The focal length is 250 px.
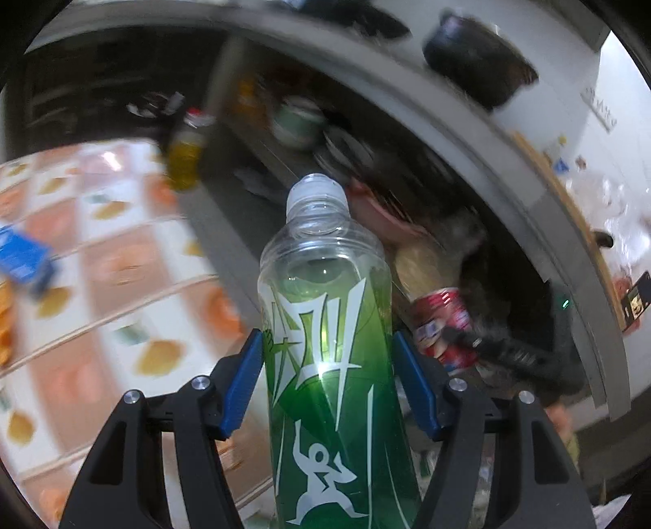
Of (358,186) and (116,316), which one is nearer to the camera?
(116,316)

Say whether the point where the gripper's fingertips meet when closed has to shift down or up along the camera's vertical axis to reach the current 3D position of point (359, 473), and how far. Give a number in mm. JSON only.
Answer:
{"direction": "down", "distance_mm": 37}

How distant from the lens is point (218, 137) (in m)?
0.840

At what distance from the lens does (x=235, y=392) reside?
0.077m

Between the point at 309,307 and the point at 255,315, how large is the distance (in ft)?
2.316

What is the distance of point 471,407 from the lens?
62mm

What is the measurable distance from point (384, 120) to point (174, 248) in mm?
908

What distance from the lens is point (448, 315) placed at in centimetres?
24.3

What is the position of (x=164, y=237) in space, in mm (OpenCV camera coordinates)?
(-186, -43, 245)

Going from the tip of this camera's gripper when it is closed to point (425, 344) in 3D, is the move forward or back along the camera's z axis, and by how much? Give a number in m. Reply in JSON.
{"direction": "forward", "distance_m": 0.115}

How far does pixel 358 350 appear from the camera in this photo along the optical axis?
9.4 centimetres

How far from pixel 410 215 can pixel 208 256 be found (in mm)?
649

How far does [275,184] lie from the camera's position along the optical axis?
1.105 metres

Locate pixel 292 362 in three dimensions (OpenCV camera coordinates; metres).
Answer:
(-0.013, 0.035, 0.095)

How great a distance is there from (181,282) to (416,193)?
66.5 centimetres

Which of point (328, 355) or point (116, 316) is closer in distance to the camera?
point (328, 355)

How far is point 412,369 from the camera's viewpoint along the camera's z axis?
89 mm

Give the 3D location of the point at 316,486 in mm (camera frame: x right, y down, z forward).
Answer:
(-3, 77, 67)

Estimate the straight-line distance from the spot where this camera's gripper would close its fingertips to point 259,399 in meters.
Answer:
0.121

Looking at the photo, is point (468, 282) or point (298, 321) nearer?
point (298, 321)

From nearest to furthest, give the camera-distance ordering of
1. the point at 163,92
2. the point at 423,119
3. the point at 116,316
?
the point at 116,316 < the point at 423,119 < the point at 163,92

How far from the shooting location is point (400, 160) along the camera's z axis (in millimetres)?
741

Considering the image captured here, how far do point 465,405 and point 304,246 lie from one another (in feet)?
0.303

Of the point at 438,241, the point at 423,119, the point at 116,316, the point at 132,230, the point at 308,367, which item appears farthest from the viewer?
the point at 438,241

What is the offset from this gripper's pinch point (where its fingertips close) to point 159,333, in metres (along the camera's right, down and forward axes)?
(-0.152, 0.019, 0.059)

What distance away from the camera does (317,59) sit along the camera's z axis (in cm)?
42.3

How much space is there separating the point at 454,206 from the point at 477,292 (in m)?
0.297
